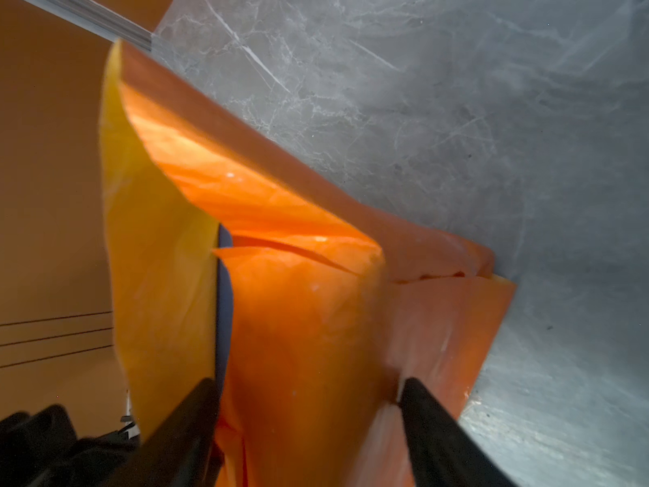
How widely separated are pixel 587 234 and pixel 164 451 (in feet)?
0.63

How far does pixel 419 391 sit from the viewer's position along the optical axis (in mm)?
88

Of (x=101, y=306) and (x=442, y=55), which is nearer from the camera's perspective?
(x=442, y=55)

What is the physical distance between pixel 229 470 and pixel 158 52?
0.76 m

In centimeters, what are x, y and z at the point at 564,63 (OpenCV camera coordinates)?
(12.5, -8.8, 15.0)

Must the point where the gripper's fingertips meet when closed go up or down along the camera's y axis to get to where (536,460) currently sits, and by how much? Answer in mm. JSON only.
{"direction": "down", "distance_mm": 56}

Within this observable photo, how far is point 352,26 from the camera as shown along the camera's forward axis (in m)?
0.24

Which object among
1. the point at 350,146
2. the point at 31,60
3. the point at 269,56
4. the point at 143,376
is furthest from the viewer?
the point at 31,60

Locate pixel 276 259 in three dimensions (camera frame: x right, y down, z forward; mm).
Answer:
(-16, 5, 87)

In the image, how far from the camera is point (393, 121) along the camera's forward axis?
0.692 feet

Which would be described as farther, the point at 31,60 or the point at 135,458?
the point at 31,60

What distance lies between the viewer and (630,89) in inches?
5.30

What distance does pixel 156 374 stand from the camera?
9.2 cm

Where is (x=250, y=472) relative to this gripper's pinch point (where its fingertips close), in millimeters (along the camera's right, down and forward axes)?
(-22, 28, 2)

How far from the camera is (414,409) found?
8.5 centimetres

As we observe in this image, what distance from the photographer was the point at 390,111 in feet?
0.70

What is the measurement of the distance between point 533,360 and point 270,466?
0.14 meters

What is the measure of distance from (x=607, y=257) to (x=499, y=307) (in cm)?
5.0

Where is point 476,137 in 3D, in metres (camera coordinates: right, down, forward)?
(0.094, -0.062, 0.175)

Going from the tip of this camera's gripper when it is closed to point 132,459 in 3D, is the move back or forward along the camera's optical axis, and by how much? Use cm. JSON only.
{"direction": "back", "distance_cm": 3.5}

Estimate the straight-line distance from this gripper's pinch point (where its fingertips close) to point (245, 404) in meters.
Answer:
0.02

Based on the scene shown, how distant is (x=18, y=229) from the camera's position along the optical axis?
491 mm

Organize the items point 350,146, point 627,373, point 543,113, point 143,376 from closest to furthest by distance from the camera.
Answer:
1. point 143,376
2. point 627,373
3. point 543,113
4. point 350,146

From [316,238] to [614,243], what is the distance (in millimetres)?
148

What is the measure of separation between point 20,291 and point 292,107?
639 millimetres

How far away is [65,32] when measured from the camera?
0.54 m

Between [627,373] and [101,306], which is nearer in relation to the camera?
[627,373]
